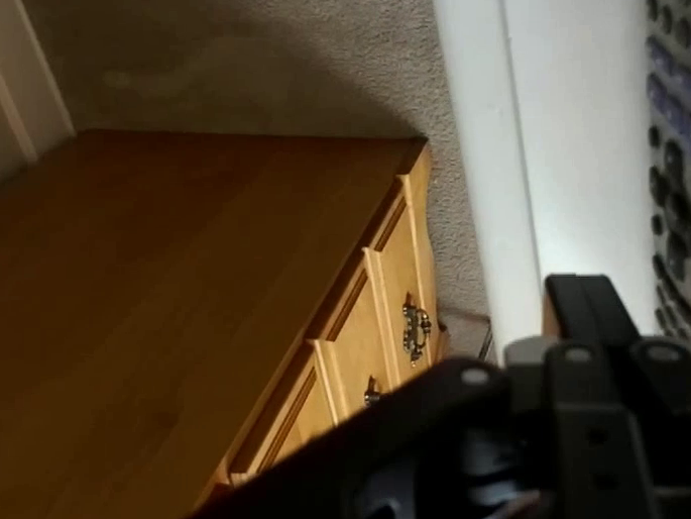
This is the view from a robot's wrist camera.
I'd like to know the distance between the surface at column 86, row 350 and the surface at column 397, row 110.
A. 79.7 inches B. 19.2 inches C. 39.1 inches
B

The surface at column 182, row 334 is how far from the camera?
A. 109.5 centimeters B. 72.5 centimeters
B

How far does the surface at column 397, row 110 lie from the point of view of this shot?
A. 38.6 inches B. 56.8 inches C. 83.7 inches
A

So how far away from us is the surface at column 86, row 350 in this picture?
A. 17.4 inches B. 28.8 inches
B

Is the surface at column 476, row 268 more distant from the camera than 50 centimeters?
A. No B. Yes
B

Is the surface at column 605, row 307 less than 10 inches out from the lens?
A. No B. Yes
B

